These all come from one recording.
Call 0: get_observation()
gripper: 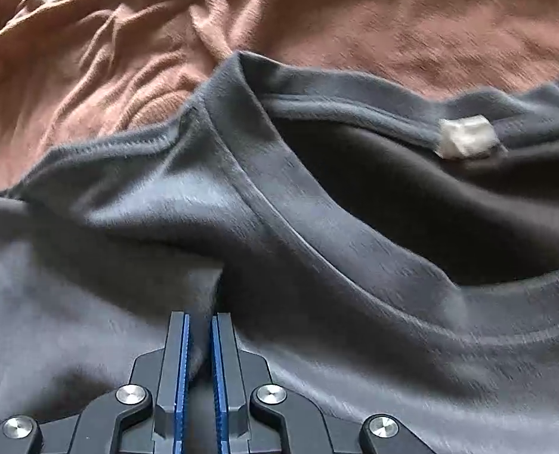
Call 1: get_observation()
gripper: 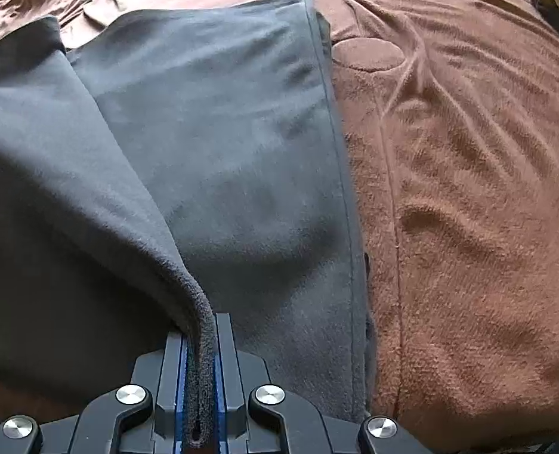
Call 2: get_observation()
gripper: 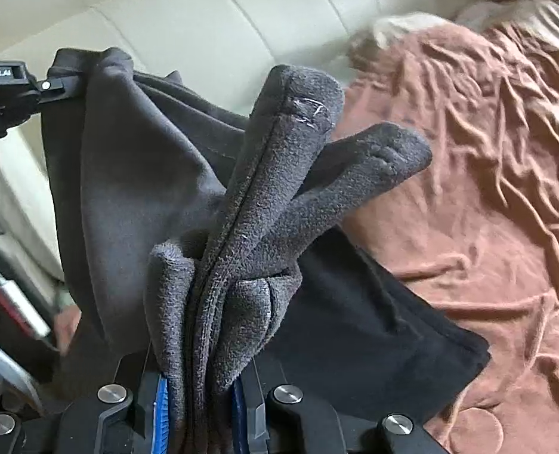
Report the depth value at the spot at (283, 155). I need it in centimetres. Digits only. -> 8.1
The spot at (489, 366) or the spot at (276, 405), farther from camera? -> spot at (489, 366)
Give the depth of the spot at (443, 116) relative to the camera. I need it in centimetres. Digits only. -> 44.6
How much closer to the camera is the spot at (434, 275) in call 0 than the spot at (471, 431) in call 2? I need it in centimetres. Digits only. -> 10.5
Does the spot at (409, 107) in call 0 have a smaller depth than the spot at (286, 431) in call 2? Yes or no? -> no
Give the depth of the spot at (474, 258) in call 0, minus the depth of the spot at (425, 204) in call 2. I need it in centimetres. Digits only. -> -28.0
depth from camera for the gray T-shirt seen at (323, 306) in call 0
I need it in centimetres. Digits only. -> 11.7
